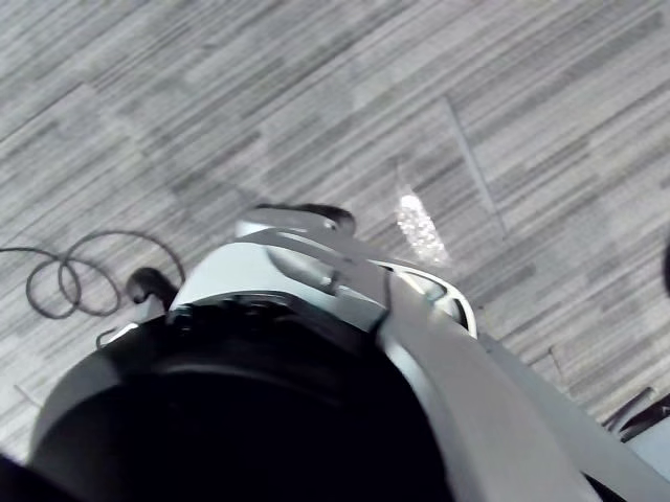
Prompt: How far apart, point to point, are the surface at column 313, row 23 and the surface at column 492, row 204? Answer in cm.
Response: Straight line: 48.2 cm.

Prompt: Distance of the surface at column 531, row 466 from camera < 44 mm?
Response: no

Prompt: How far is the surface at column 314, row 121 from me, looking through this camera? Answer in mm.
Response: About 590 mm from the camera.

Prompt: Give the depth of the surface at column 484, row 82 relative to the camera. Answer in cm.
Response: Somewhere near 60.6 cm.

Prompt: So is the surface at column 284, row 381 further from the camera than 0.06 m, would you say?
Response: yes

